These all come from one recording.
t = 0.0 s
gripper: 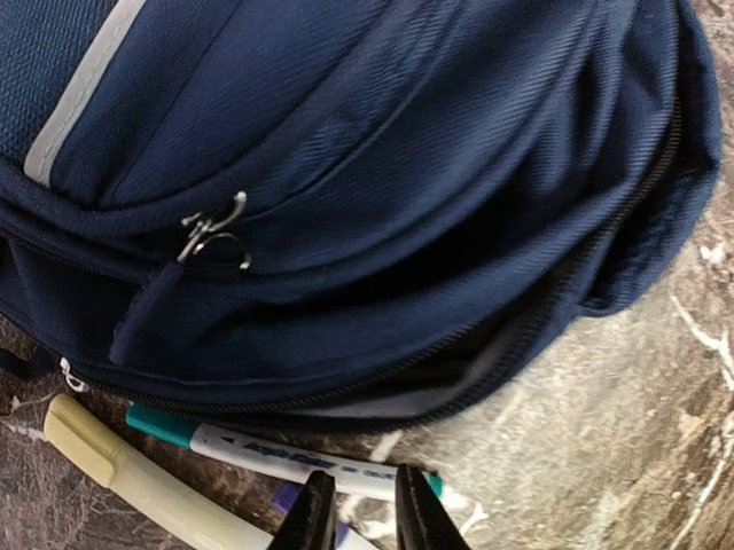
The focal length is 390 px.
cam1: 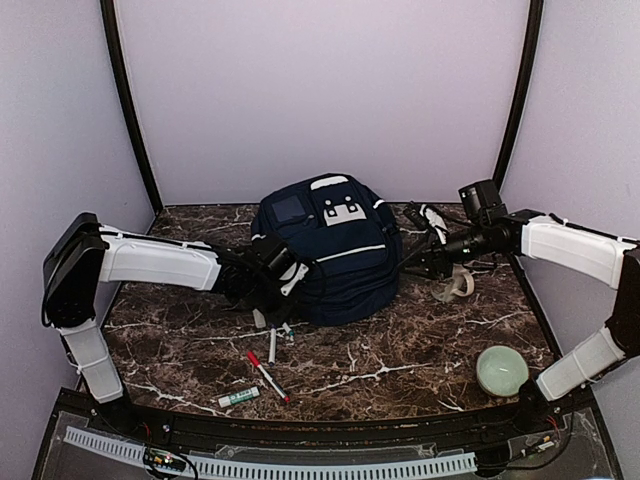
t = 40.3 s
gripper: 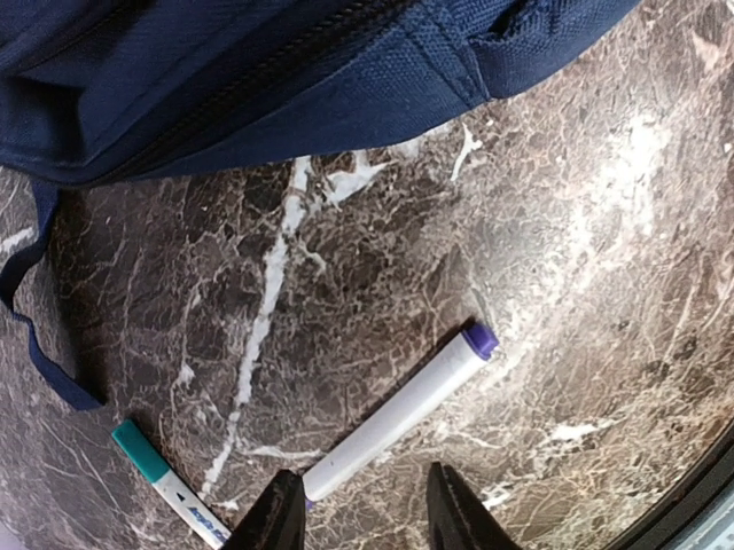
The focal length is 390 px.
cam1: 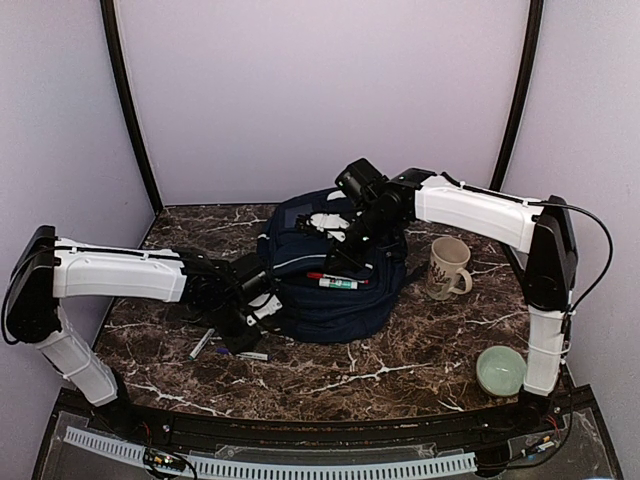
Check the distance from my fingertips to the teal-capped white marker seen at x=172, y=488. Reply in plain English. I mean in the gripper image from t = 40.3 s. roughly 115 mm
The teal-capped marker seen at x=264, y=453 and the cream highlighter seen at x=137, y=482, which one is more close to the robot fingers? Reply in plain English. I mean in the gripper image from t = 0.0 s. The nearer one: the teal-capped marker.
